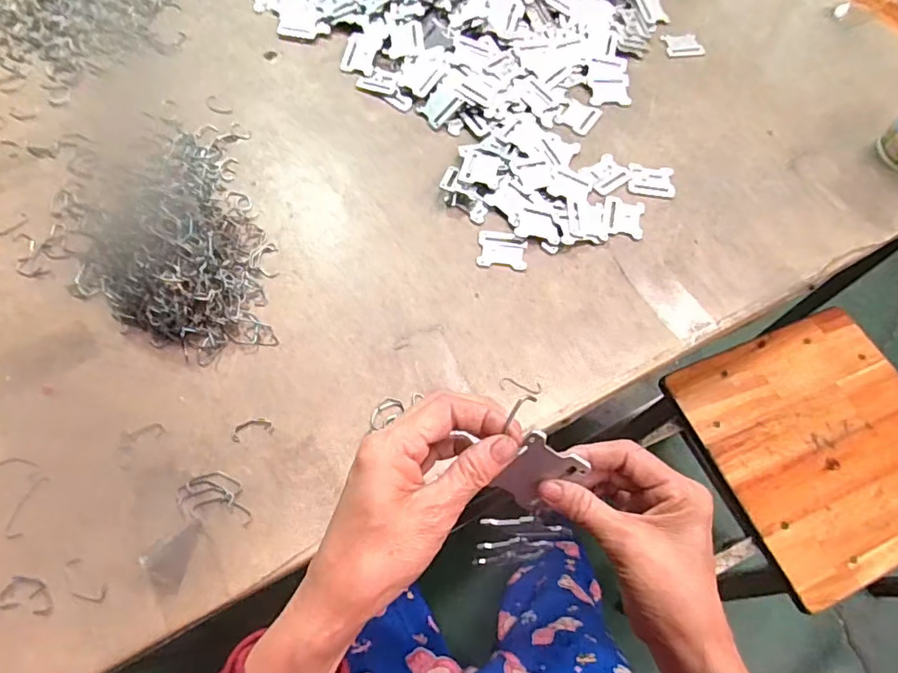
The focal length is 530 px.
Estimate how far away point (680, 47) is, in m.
0.709
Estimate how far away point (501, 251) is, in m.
0.549
